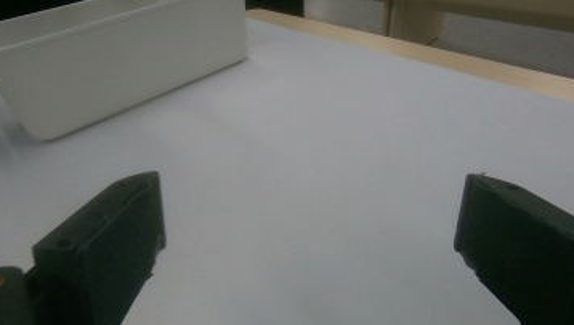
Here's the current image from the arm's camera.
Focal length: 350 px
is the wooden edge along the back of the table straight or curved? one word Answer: Straight
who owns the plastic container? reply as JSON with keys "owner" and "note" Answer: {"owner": null, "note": "can't tell who owns it from the photo"}
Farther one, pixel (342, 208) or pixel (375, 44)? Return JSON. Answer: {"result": "pixel (375, 44)"}
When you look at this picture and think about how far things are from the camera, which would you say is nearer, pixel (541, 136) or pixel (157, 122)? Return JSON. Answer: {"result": "pixel (541, 136)"}
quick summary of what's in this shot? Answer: A mostly bare white tabletop seen between two dark gripper fingers, with part of a white plastic container at the upper left and a light wood edge at the back.
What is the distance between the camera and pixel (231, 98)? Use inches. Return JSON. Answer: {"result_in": 14.9}
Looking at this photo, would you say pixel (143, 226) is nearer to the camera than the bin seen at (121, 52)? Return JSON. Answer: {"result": true}
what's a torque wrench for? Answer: It tightens fasteners to a set torque.
